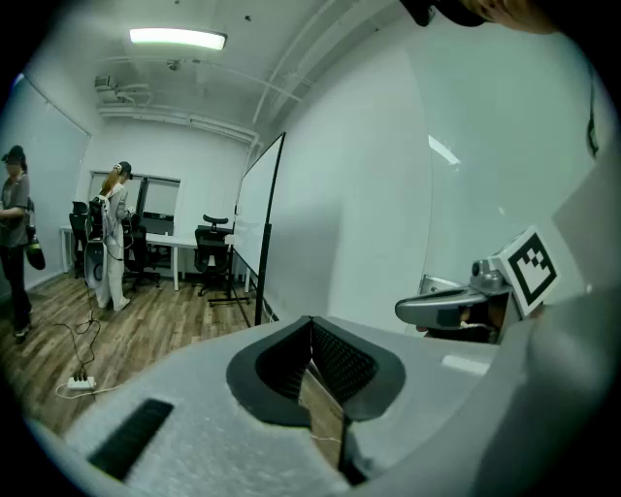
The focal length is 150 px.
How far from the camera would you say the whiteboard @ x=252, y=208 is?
Roughly 1062 mm from the viewpoint.
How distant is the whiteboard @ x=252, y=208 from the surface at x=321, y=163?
Around 733 mm.
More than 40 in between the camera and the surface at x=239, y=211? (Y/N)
Y.
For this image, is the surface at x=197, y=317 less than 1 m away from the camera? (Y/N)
N.
